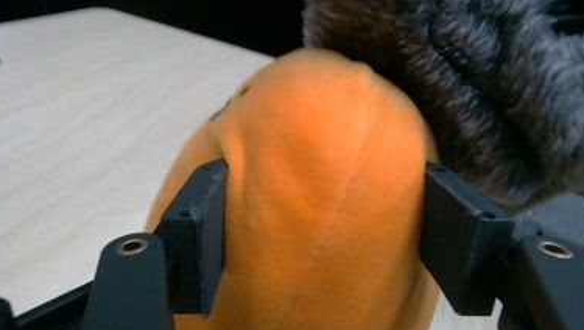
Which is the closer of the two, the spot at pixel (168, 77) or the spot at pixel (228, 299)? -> the spot at pixel (228, 299)
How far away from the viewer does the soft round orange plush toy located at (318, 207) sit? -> 7.6 cm
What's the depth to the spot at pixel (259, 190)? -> 8.0 cm
